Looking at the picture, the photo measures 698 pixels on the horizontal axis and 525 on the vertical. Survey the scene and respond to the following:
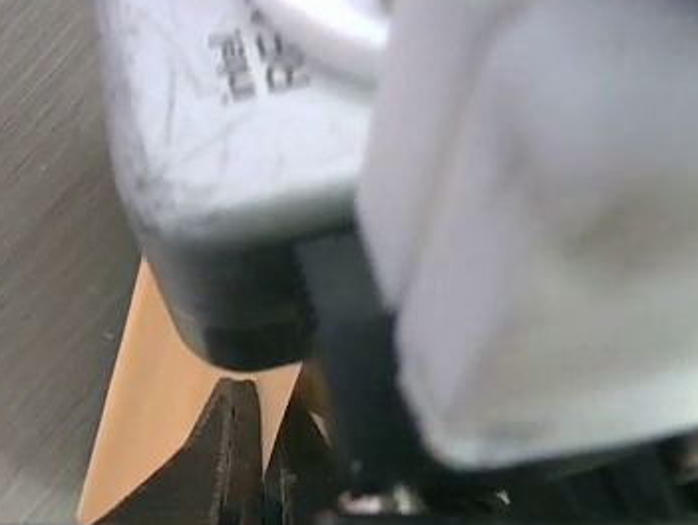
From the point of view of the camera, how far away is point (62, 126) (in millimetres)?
362

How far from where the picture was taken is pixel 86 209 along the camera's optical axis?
366 millimetres

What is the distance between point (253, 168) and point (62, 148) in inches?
13.22

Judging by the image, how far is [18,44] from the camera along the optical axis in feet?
1.16

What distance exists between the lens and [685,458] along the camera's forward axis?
85 mm

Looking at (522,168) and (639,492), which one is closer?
(522,168)

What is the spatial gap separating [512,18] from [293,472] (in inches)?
2.67

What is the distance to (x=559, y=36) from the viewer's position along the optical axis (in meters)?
0.04

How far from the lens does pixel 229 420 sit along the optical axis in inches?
4.61

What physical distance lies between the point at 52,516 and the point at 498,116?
375mm

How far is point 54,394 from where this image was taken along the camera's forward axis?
1.182 ft

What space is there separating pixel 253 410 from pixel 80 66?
291 millimetres

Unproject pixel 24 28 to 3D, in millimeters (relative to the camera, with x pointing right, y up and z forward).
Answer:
(-151, 109, 355)

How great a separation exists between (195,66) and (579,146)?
29mm

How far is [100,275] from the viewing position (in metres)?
0.37

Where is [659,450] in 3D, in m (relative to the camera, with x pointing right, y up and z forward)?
(0.032, -0.020, 0.084)

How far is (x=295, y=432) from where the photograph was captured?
0.11 metres

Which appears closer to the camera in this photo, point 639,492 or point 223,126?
point 223,126

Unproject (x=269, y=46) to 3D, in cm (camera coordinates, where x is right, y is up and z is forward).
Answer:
(-0.6, 1.5, 5.6)

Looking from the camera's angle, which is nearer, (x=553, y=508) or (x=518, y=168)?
(x=518, y=168)

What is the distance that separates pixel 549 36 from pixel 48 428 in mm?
366
